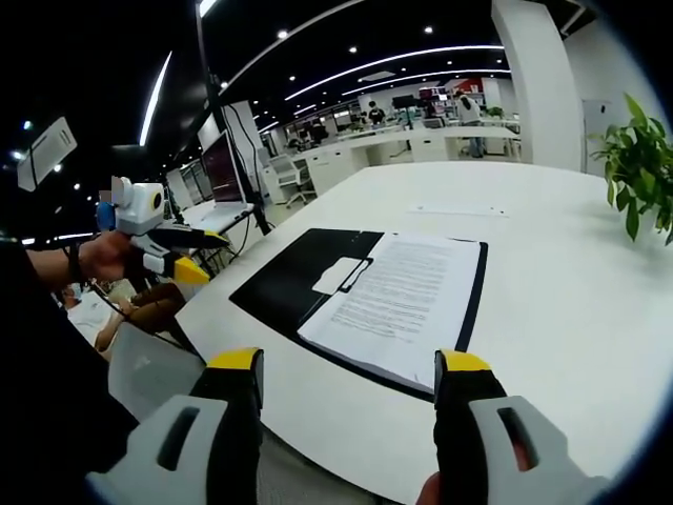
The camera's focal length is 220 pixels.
Pick the farther one: the surface at <362, 437> or the surface at <287, 310>. The surface at <287, 310>.
If you measured straight from the surface at <287, 310> to the surface at <332, 264> with a ruler, what would you get? No need to be exact. 0.14 m.
closer to camera: the surface at <332, 264> or the surface at <374, 76>? The surface at <332, 264>.
What is the depth value of the surface at <444, 218>? No need to be exact. 0.51 m.
